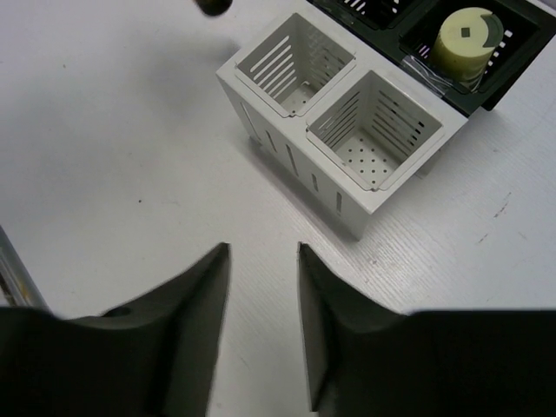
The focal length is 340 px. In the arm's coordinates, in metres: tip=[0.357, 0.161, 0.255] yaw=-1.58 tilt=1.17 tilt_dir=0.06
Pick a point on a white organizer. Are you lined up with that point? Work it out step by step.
White organizer: at (342, 117)
Going straight down, the gripper lands at: (307, 287)
Gap right in the image ≈ 0.044 m
Gap up in the image ≈ 0.149 m
Image right, in the arm's axes = (cos(yaw), sin(yaw)) = (cos(-1.58), sin(-1.58)) = (-0.009, -1.000)
Image up, in the arm's axes = (-sin(yaw), cos(yaw)) = (1.000, -0.009)
Move = gap right × image right + gap up × image up = 0.044 × (-0.009, -1.000) + 0.149 × (1.000, -0.009) = (0.149, -0.045) m
Target = tip + move = (0.357, 0.161) + (0.149, -0.045) = (0.506, 0.116) m
Length of the move = √(0.149² + (-0.045)²) = 0.156 m
Lined up (within 0.02 m)? 0.156 ≥ 0.02, so no
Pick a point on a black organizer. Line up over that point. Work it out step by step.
Black organizer: at (400, 28)
Going straight down, the gripper lands at: (307, 287)
Gap right in the image ≈ 0.094 m
Gap up in the image ≈ 0.204 m
Image right, in the arm's axes = (cos(yaw), sin(yaw)) = (cos(-1.58), sin(-1.58)) = (-0.009, -1.000)
Image up, in the arm's axes = (-sin(yaw), cos(yaw)) = (1.000, -0.009)
Move = gap right × image right + gap up × image up = 0.094 × (-0.009, -1.000) + 0.204 × (1.000, -0.009) = (0.203, -0.096) m
Target = tip + move = (0.357, 0.161) + (0.203, -0.096) = (0.560, 0.065) m
Length of the move = √(0.203² + (-0.096)²) = 0.225 m
Already lined up (within 0.02 m)? 0.225 ≥ 0.02, so no
